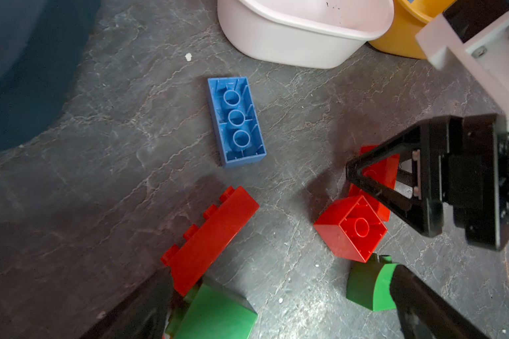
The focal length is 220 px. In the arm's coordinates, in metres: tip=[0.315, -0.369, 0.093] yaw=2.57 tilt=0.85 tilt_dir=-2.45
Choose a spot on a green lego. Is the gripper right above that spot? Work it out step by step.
Green lego: pixel (371, 275)
Going straight down, the gripper lands at: (242, 260)
Error right in the picture ≈ 0.097 m
Error up in the picture ≈ -0.012 m
Picture right, in the arm's axes = (cos(yaw), sin(yaw)) = (cos(2.57), sin(2.57)) = (-0.841, 0.541)
Picture up, in the arm's axes = (-sin(yaw), cos(yaw)) = (-0.541, -0.841)
Move = error right × picture right + error up × picture up = 0.097 × (-0.841, 0.541) + (-0.012) × (-0.541, -0.841) = (-0.075, 0.063) m
Target = tip + move = (0.315, -0.369) + (-0.075, 0.063) = (0.240, -0.306) m
Length of the move = √((-0.075)² + 0.063²) = 0.098 m
Lined up (within 0.02 m)? 0.098 ≥ 0.02, so no
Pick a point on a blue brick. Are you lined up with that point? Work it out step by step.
Blue brick: pixel (234, 116)
Going straight down, the gripper lands at: (242, 260)
Error right in the picture ≈ -0.016 m
Error up in the picture ≈ 0.100 m
Picture right, in the arm's axes = (cos(yaw), sin(yaw)) = (cos(2.57), sin(2.57)) = (-0.841, 0.541)
Picture up, in the arm's axes = (-sin(yaw), cos(yaw)) = (-0.541, -0.841)
Move = error right × picture right + error up × picture up = -0.016 × (-0.841, 0.541) + 0.100 × (-0.541, -0.841) = (-0.041, -0.093) m
Target = tip + move = (0.315, -0.369) + (-0.041, -0.093) = (0.274, -0.462) m
Length of the move = √((-0.041)² + (-0.093)²) = 0.102 m
Lined up (within 0.02 m)? 0.102 ≥ 0.02, so no
